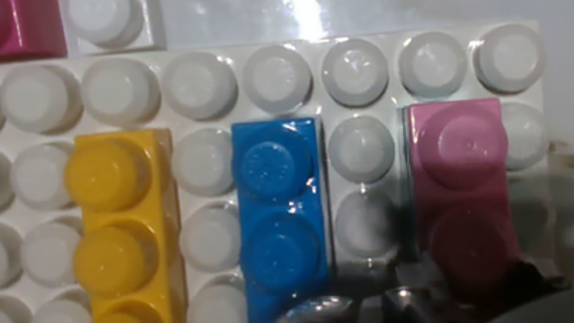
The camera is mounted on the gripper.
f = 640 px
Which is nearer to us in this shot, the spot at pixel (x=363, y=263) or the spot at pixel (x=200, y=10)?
the spot at pixel (x=363, y=263)

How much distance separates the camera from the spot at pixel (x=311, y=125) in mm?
232 millimeters

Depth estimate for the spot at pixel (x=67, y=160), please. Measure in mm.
249 millimeters

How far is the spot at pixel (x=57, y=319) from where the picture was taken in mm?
274 millimeters

